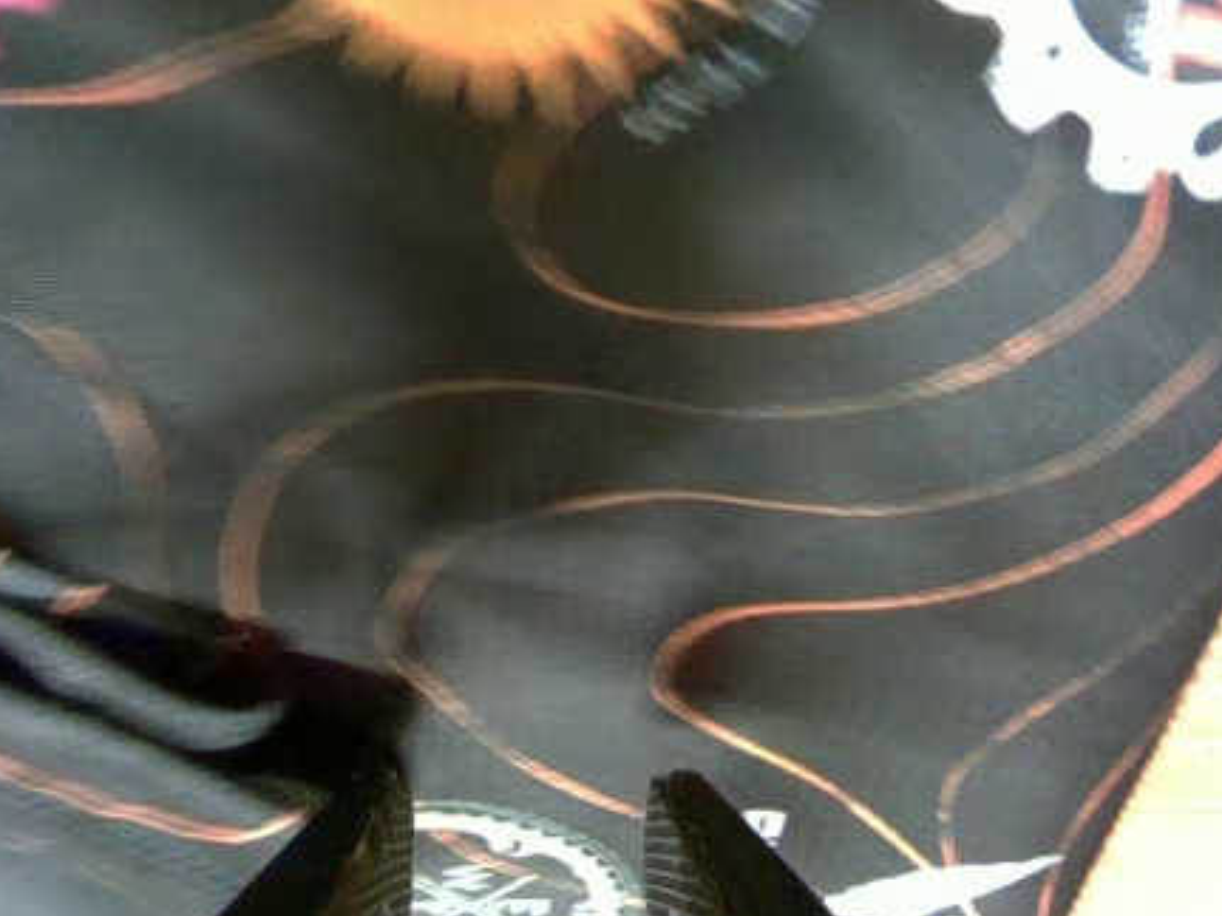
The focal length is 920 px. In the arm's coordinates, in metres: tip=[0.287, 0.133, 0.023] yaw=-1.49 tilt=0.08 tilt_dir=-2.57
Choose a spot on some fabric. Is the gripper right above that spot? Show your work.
Fabric: at (732, 429)
Spot straight below the gripper: (519, 720)
Offset right in the picture ~ 0.022 m
Offset up in the picture ~ 0.035 m
Picture right, in the arm's axes = (cos(yaw), sin(yaw)) = (cos(-1.49), sin(-1.49)) = (0.081, -0.997)
Picture up, in the arm's axes = (-sin(yaw), cos(yaw)) = (0.997, 0.081)
Move = offset right * picture right + offset up * picture up = 0.022 * (0.081, -0.997) + 0.035 * (0.997, 0.081) = (0.037, -0.019) m
Goal = tip + move = (0.287, 0.133) + (0.037, -0.019) = (0.324, 0.114) m
Length of the move = sqrt(0.037**2 + (-0.019)**2) = 0.042 m
Lined up (within 0.02 m)? 0.042 >= 0.02, so no
